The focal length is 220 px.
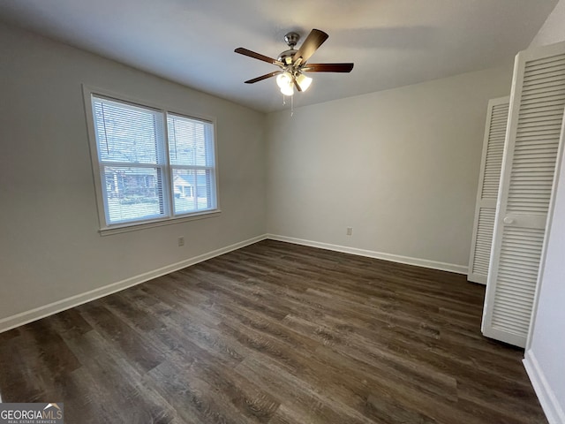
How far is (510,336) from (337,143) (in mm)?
3000

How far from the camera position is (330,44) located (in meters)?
2.09

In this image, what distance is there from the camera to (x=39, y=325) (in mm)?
1951

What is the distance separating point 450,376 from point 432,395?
24cm

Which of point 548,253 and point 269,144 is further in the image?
point 269,144

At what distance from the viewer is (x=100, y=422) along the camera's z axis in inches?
45.9

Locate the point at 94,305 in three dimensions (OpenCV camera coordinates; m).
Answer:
(-1.95, 0.97, 2.27)

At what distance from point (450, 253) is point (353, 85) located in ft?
8.69

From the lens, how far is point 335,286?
2.63m

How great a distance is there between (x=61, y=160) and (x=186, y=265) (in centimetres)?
188

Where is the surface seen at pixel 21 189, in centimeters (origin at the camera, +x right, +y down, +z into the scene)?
(-227, -20, 191)

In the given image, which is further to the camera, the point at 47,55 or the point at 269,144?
the point at 269,144

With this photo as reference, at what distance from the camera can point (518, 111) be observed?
149 cm

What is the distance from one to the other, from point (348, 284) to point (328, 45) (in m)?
2.57

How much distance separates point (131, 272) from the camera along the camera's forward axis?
2684 mm

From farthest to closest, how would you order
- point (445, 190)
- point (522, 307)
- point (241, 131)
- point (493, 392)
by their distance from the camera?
point (241, 131), point (445, 190), point (522, 307), point (493, 392)

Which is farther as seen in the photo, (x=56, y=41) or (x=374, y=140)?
(x=374, y=140)

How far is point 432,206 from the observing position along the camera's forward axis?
3.05 meters

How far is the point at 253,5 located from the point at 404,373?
9.11 feet

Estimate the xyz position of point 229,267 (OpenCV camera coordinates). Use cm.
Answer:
(-79, 82, 325)

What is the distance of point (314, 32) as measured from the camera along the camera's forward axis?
1465mm

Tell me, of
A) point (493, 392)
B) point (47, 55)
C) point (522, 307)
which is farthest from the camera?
point (47, 55)

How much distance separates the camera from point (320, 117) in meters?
3.76
